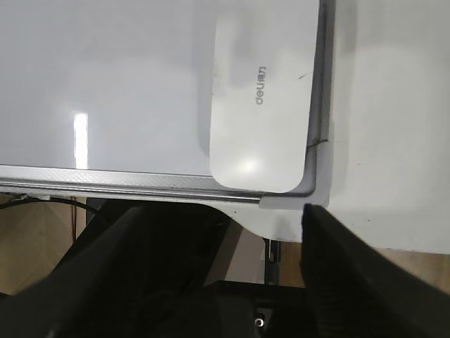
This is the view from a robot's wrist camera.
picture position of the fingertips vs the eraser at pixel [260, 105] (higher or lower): lower
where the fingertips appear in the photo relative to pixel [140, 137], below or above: below
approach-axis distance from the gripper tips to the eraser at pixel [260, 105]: 0.106 metres
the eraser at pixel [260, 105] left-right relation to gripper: right
